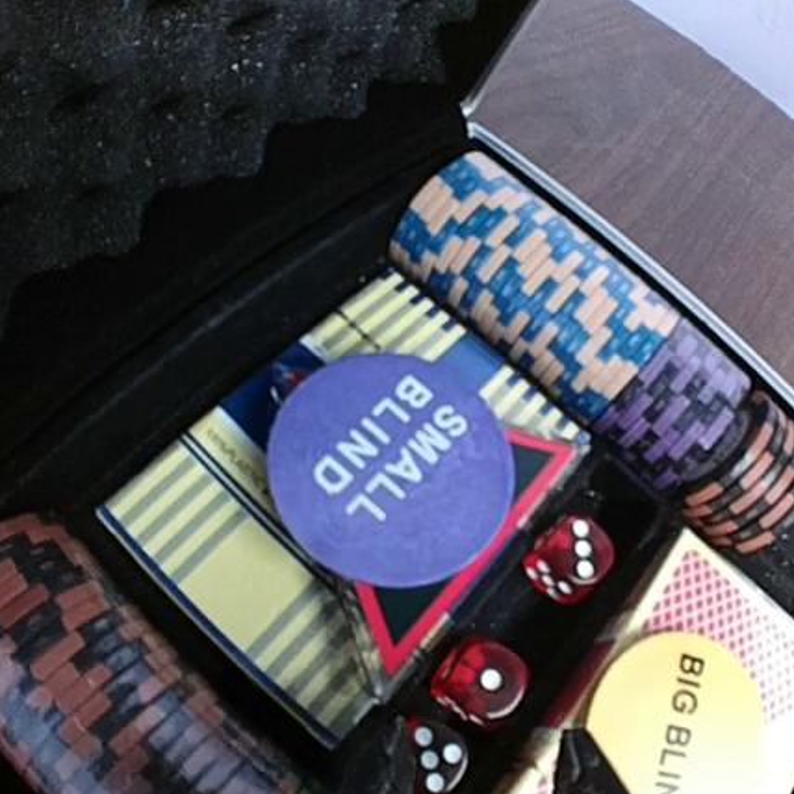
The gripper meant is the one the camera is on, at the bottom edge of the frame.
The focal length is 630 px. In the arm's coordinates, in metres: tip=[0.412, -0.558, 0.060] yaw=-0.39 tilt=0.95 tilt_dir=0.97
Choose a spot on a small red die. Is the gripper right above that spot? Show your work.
Small red die: pixel (442, 750)
Spot straight below the gripper: (450, 755)
Offset right in the image: about -0.002 m
Offset up in the image: about 0.001 m
Image right, in the arm's axes = (cos(yaw), sin(yaw)) = (cos(-0.39), sin(-0.39)) = (0.925, -0.380)
Image up, in the arm's axes = (-sin(yaw), cos(yaw)) = (0.380, 0.925)
Move = offset right * image right + offset up * image up = -0.002 * (0.925, -0.380) + 0.001 * (0.380, 0.925) = (-0.001, 0.002) m
New position = tip + move = (0.412, -0.558) + (-0.001, 0.002) = (0.411, -0.556) m
Distance to move = sqrt((-0.001)^2 + 0.002^2) = 0.002 m
Lined up (within 0.02 m)? 0.002 < 0.02, so yes
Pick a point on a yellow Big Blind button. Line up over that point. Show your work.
Yellow Big Blind button: pixel (676, 717)
Spot straight below the gripper: (450, 755)
Offset right in the image: about 0.047 m
Offset up in the image: about 0.007 m
Image right, in the arm's axes = (cos(yaw), sin(yaw)) = (cos(-0.39), sin(-0.39)) = (0.925, -0.380)
Image up, in the arm's axes = (-sin(yaw), cos(yaw)) = (0.380, 0.925)
Move = offset right * image right + offset up * image up = 0.047 * (0.925, -0.380) + 0.007 * (0.380, 0.925) = (0.046, -0.011) m
New position = tip + move = (0.412, -0.558) + (0.046, -0.011) = (0.458, -0.569) m
Distance to move = sqrt(0.046^2 + (-0.011)^2) = 0.047 m
Lined up before the move (within 0.02 m)? 0.047 >= 0.02, so no
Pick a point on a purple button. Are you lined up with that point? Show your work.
Purple button: pixel (388, 453)
Spot straight below the gripper: (450, 755)
Offset right in the image: about -0.019 m
Offset up in the image: about 0.054 m
Image right, in the arm's axes = (cos(yaw), sin(yaw)) = (cos(-0.39), sin(-0.39)) = (0.925, -0.380)
Image up, in the arm's axes = (-sin(yaw), cos(yaw)) = (0.380, 0.925)
Move = offset right * image right + offset up * image up = -0.019 * (0.925, -0.380) + 0.054 * (0.380, 0.925) = (0.003, 0.057) m
New position = tip + move = (0.412, -0.558) + (0.003, 0.057) = (0.415, -0.501) m
Distance to move = sqrt(0.003^2 + 0.057^2) = 0.057 m
Lined up (within 0.02 m)? 0.057 >= 0.02, so no
